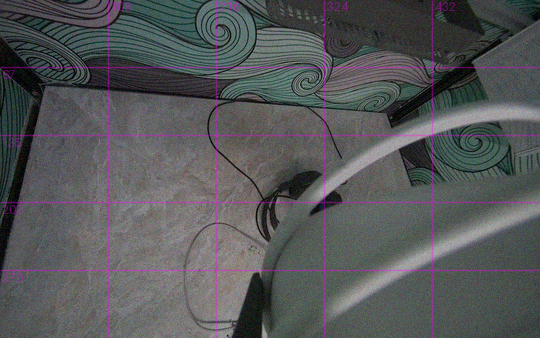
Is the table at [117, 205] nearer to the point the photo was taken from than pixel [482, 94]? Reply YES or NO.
YES.
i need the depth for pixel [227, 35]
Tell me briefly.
Close to 0.448 m.
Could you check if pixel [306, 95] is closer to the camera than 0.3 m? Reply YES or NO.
NO.
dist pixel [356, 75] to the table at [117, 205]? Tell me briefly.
Roughly 0.757 m.
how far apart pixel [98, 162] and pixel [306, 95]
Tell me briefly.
0.626 m
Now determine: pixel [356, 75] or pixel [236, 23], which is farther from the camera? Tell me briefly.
Probably pixel [356, 75].
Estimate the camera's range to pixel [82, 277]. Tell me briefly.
Roughly 0.378 m.
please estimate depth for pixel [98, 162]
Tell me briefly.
Close to 0.446 m.
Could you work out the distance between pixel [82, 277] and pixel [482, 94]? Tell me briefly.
Around 1.154 m.
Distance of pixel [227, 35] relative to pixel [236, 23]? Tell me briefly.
About 0.032 m apart.
